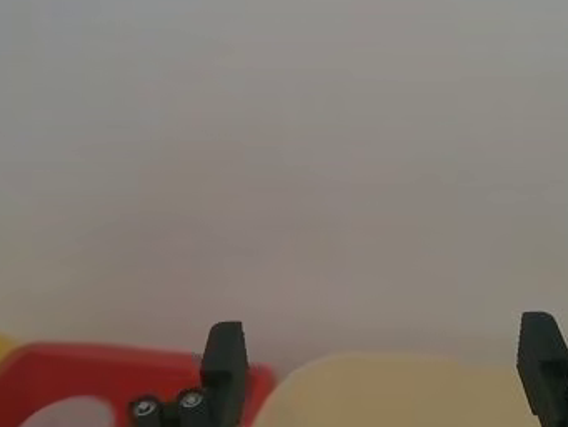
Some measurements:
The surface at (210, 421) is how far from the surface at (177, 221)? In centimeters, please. 32.7 cm
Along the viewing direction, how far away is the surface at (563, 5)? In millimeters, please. 333 mm
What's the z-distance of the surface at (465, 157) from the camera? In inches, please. 15.1 in
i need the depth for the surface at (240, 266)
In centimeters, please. 46.6 cm
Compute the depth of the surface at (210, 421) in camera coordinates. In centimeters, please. 14.7 cm
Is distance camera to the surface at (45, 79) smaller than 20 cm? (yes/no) No
